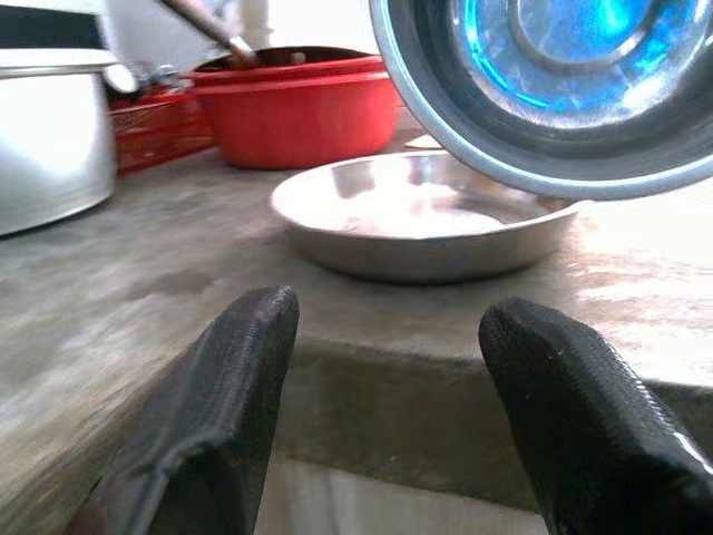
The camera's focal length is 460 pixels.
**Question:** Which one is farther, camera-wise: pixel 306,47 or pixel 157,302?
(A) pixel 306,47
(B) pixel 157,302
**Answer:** A

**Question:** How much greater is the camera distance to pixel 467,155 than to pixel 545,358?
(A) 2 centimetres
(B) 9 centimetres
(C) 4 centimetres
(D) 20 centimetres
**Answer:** B

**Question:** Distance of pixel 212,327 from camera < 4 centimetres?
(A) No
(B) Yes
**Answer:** A

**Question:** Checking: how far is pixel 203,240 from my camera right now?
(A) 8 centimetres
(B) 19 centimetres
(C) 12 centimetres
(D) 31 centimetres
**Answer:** D

